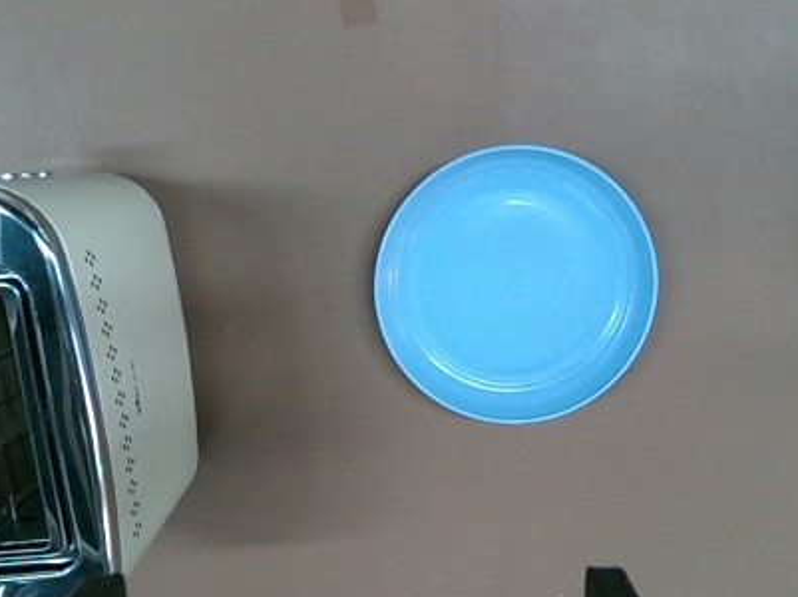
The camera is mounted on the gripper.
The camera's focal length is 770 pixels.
In the picture, is moving to the toaster from the centre a move away from or towards the right edge?
Answer: Away from.
To push the toaster off the farther of the photo's left and right edges, which side of it do I poke, right or left?
Answer: Left.
